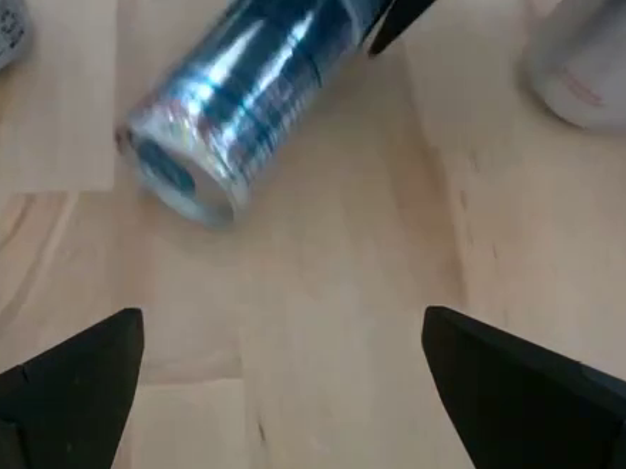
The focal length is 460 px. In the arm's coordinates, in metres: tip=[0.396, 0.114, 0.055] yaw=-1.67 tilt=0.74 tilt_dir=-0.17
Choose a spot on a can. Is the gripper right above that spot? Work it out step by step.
Can: at (613, 61)
Spot straight below the gripper: (264, 359)
Offset right in the image ≈ 0.136 m
Offset up in the image ≈ 0.110 m
Image right, in the arm's axes = (cos(yaw), sin(yaw)) = (cos(-1.67), sin(-1.67)) = (-0.099, -0.995)
Image up, in the arm's axes = (-sin(yaw), cos(yaw)) = (0.995, -0.099)
Move = offset right × image right + offset up × image up = 0.136 × (-0.099, -0.995) + 0.110 × (0.995, -0.099) = (0.096, -0.146) m
Goal = tip + move = (0.396, 0.114) + (0.096, -0.146) = (0.492, -0.032) m
Distance to move = √(0.096² + (-0.146)²) = 0.175 m
Lined up (within 0.02 m)? 0.175 ≥ 0.02, so no
